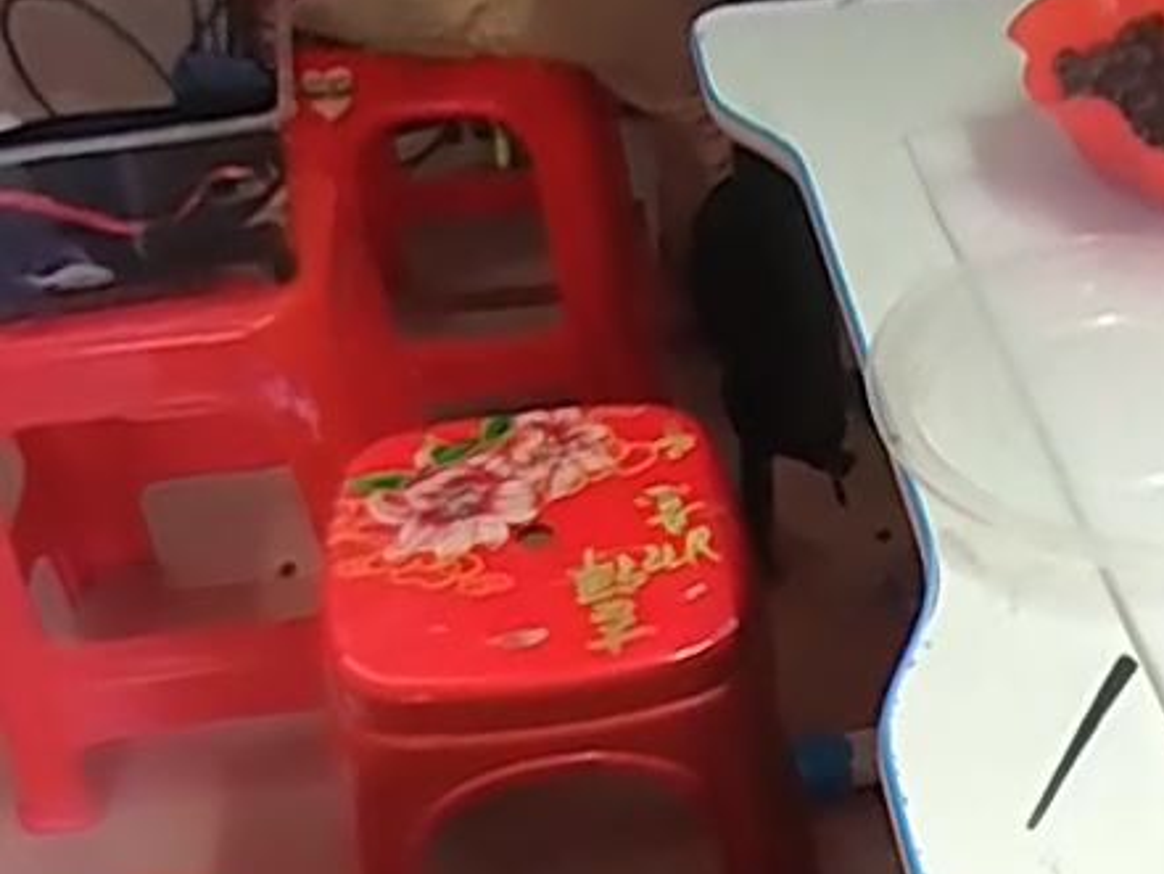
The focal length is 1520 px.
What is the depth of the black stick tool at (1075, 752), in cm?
54.9
